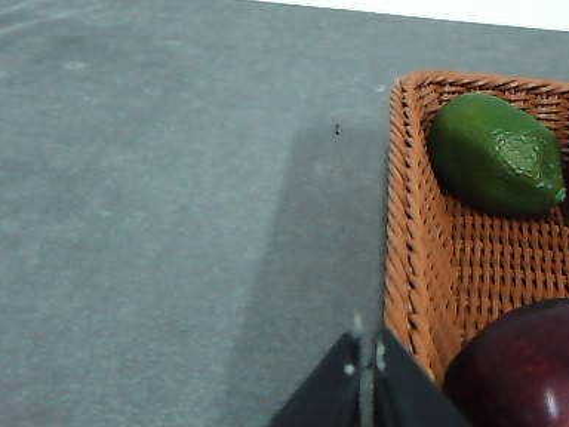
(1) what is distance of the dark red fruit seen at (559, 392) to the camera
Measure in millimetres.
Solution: 189 mm.
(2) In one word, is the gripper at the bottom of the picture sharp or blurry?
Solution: Blurry
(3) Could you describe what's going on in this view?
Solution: A woven orange-brown basket sits on a grey surface at the right side of the view, holding a green fruit-like item and a shiny dark purplish-red one. The tips of a dark gripper show at the bottom, and most of the surface to the left is empty.
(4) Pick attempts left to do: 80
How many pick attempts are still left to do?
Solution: There are 80 pick attempts left to do.
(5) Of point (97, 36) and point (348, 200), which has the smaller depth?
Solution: Point (348, 200).
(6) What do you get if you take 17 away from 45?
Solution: It's 28.
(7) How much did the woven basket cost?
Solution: I can't tell the basket's price from a photo.
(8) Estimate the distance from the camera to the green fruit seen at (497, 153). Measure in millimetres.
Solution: 338 mm.
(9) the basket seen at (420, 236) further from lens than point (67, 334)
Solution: Nope.
